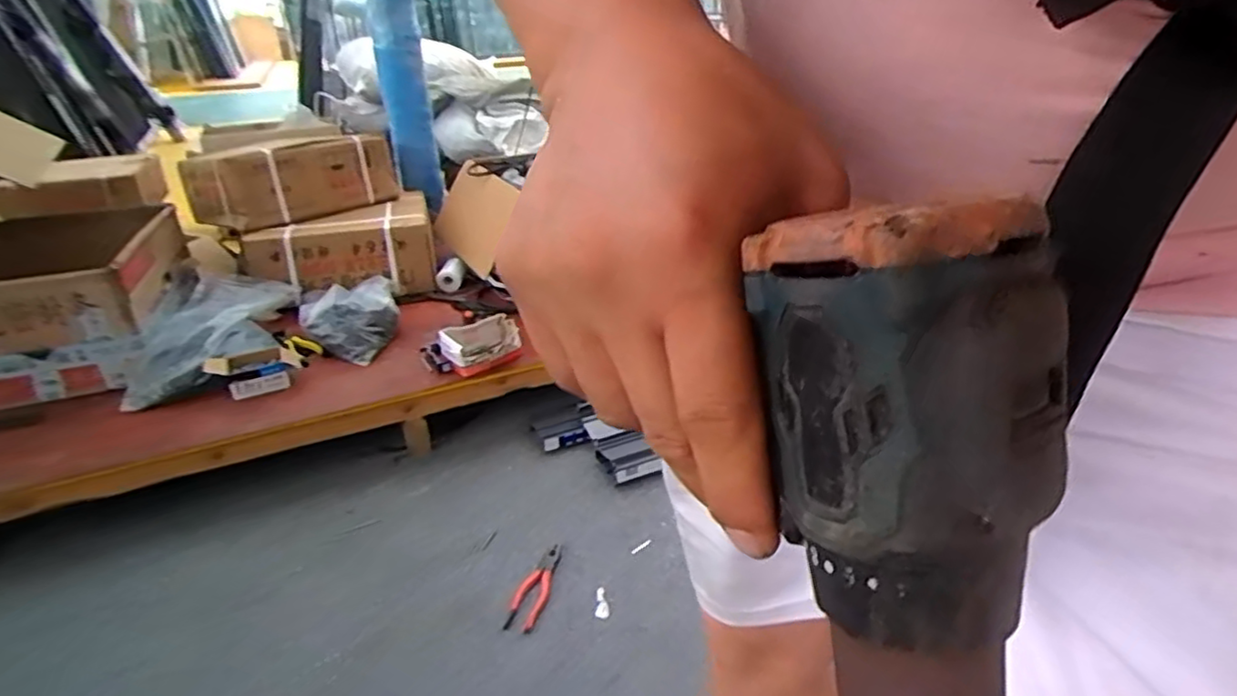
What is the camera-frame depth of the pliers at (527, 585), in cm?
116.4
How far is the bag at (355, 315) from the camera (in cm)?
163.3
